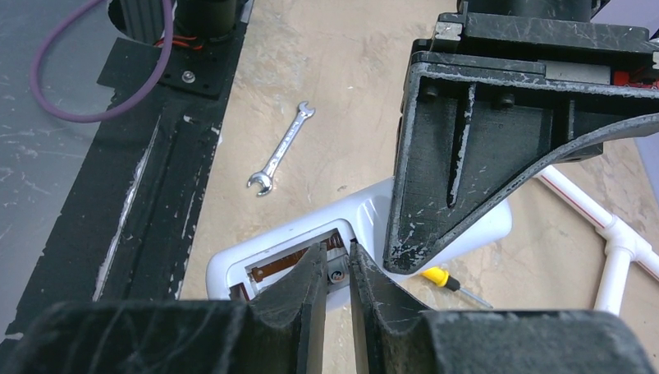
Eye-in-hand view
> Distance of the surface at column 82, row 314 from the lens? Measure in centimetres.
3.3 cm
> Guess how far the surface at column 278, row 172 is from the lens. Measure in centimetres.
38.6 cm
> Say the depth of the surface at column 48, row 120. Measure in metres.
0.337 m
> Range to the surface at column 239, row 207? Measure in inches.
14.1 in
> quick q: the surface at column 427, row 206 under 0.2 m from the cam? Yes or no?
Yes
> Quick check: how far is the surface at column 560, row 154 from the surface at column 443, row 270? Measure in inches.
10.8 in
